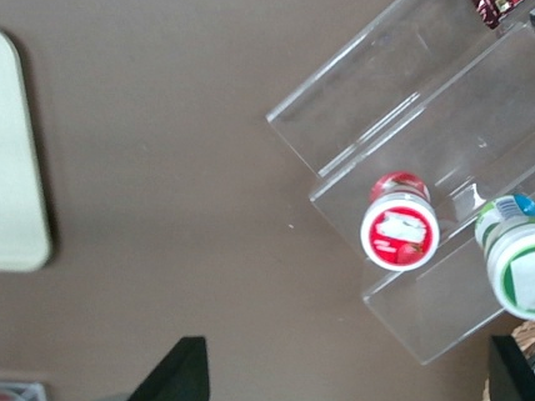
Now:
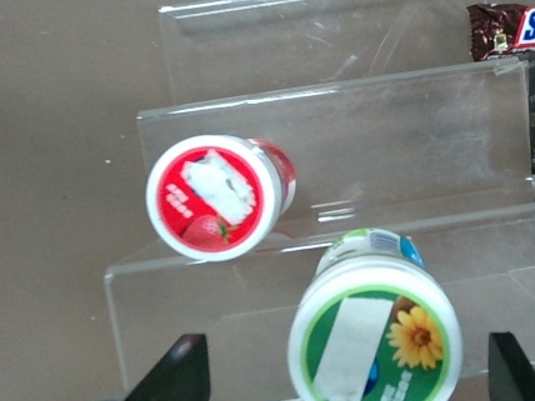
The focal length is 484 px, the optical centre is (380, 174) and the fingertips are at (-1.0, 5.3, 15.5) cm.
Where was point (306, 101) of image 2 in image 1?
[402, 134]
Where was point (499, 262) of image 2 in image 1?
out of view
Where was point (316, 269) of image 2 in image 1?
[476, 239]
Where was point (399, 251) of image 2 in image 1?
[519, 210]
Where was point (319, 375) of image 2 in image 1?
[518, 300]
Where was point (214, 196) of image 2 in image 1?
[401, 234]
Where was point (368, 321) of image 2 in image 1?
[528, 266]
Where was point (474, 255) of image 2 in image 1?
out of view
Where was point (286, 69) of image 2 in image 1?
[367, 107]
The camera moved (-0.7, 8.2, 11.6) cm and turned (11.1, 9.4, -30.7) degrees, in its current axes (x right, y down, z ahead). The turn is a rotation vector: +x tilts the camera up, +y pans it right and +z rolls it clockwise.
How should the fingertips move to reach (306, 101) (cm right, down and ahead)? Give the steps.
In image 1: (402, 134)
Lens distortion: small
With the camera's turn undone = (402, 134) rotated by (-11.1, -9.4, 30.7) degrees = (319, 220)
Shift in y = 220 - 101 = 119 px
Pixels from centre = 220 - 174 = 46 px
Depth = (focal length * move down - pixels from centre * move ahead) / shift = (484 * 8.2 - 46 * 11.6) / 119 = (3968.8 - 533.6) / 119 = 3435.2 / 119 = 28.9 cm
Right of the camera = (x - centre x) * depth / focal length = (306 - 380) * 28.9 / 484 = -4.4 cm
Down from the camera = (y - centre y) * depth / focal length = (101 - 174) * 28.9 / 484 = -4.4 cm
From the fingertips = (right, down, depth) - fingertips = (-4.4, -4.4, 28.9) - (-1.0, 5.3, 15.5) = (-3.4, -9.7, 13.4) cm
Would closing now pinch that exact spot? no
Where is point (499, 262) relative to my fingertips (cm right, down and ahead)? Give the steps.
In image 1: out of view, so can't triangulate
Depth: about 23.6 cm
Right of the camera = (x - centre x) * depth / focal length = (499 - 380) * 23.6 / 484 = 5.8 cm
Down from the camera = (y - centre y) * depth / focal length = (262 - 174) * 23.6 / 484 = 4.3 cm
From the fingertips = (right, down, depth) - fingertips = (5.8, 4.3, 23.6) - (-1.0, 5.3, 15.5) = (6.8, -1.0, 8.1) cm
Would closing now pinch that exact spot? no
